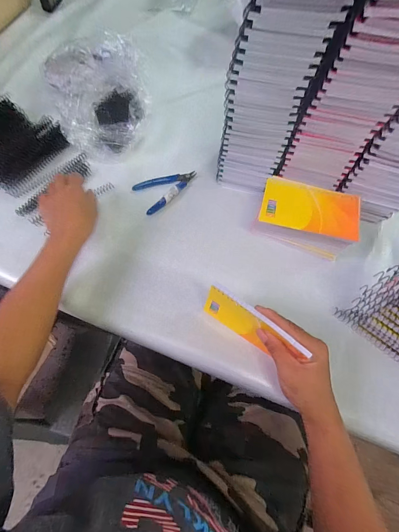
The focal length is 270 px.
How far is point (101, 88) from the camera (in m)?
0.526
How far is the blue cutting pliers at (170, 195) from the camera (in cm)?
49.0
